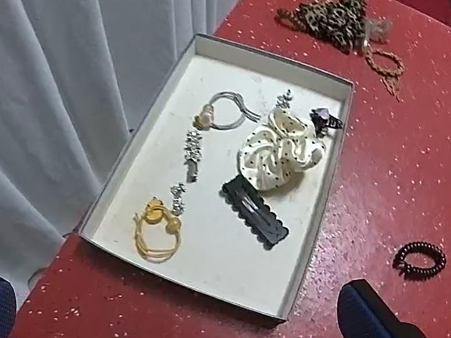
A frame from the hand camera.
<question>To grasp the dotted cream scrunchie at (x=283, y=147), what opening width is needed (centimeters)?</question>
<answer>Best guess: 8.2 cm.</answer>
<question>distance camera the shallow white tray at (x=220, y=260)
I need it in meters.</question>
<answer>I'd say 0.359 m.</answer>
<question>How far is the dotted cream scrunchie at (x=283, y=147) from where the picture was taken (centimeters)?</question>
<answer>Somewhere near 36.0 cm.</answer>
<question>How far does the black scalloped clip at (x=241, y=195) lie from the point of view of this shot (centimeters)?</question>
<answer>I'd say 38.1 cm.</answer>
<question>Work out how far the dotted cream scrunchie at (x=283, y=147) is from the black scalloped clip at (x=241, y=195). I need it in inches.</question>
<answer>It's about 2.5 in.</answer>
